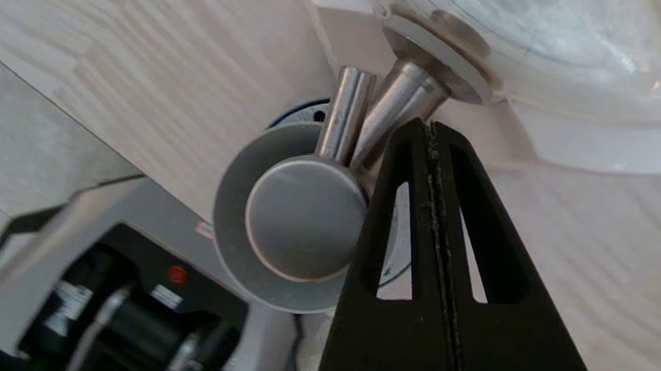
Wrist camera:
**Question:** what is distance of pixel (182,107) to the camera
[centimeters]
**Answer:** 40 cm

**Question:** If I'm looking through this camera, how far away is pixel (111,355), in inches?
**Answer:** 41 in

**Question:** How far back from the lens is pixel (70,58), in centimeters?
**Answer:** 41 cm

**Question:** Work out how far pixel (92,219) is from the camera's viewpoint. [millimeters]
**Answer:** 1013 mm

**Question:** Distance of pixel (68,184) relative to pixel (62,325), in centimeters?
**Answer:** 39 cm

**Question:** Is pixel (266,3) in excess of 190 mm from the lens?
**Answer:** yes

